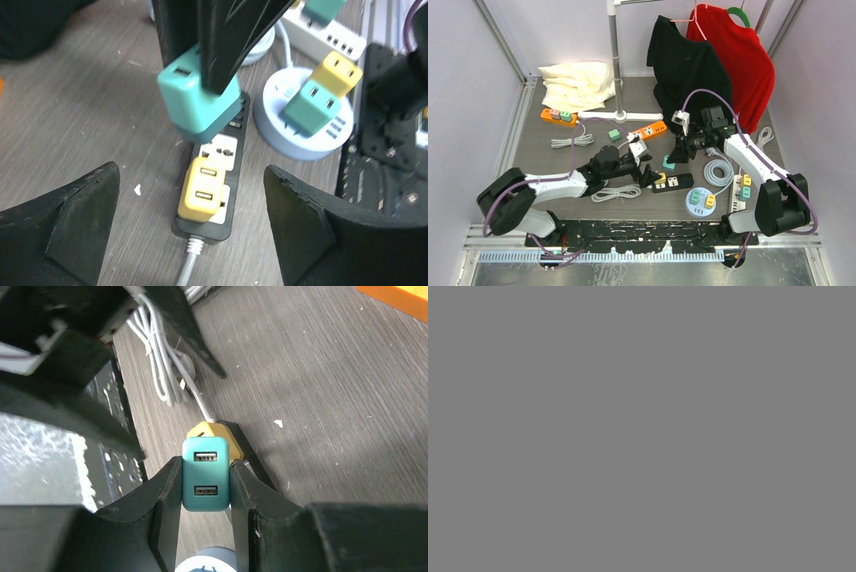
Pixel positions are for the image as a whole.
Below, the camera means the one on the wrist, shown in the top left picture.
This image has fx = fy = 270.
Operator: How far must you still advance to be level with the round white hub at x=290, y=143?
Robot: Approximately 0.093 metres.
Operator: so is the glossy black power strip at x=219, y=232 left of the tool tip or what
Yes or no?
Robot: No.
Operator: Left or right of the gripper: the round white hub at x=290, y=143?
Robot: Right.
